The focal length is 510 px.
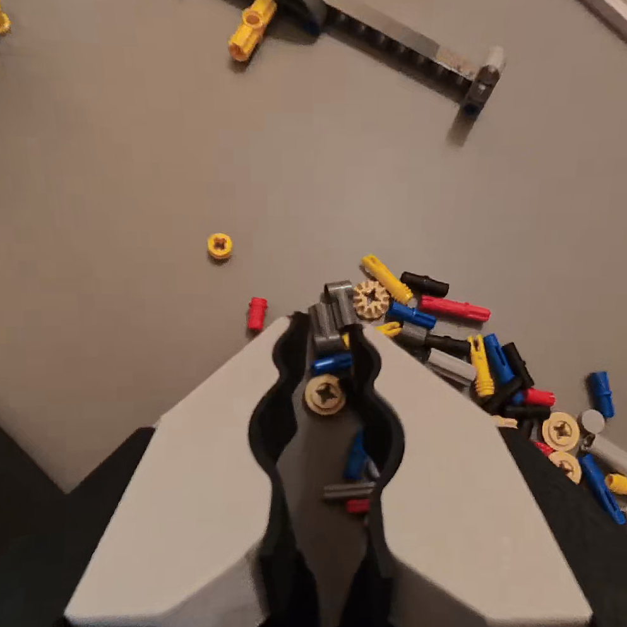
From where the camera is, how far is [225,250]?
0.165 m

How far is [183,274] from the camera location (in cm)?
16.5

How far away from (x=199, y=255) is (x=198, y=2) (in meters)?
0.095

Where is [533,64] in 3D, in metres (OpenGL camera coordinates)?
(0.085, 0.093, -0.207)

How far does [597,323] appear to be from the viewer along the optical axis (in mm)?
176

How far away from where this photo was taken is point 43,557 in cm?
6.8

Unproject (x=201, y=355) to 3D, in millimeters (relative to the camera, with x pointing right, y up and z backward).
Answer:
(-34, -15, -158)

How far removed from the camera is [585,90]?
0.206 metres

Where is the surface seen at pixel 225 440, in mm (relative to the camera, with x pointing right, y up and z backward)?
(-16, -24, -90)

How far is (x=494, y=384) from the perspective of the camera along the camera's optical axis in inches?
6.29

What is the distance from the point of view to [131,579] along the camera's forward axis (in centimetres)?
6.5

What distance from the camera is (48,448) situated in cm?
14.4

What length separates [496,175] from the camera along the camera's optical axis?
19.0 cm
